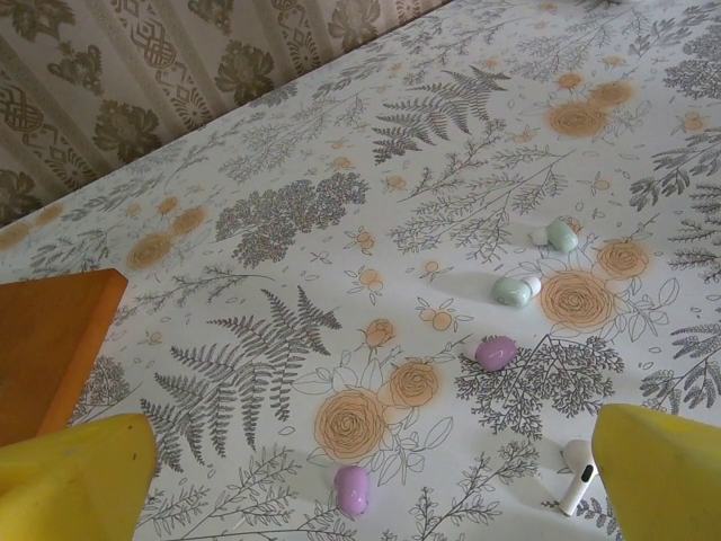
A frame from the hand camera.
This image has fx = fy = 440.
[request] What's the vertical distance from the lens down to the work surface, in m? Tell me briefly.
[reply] The camera is at 0.233 meters.
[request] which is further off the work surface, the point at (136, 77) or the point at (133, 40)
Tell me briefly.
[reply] The point at (133, 40) is higher.
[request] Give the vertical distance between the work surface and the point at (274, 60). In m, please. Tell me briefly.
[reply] Its height is 0.021 meters.
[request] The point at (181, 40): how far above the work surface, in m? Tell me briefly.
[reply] It's 0.077 meters up.
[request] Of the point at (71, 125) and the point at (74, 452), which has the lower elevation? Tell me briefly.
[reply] The point at (71, 125) is lower.
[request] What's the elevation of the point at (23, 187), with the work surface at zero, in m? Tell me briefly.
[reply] It's 0.017 meters up.
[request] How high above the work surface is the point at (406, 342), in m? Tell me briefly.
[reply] Its height is 0.000 meters.
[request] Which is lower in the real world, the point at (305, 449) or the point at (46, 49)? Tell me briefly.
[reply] It's the point at (305, 449).
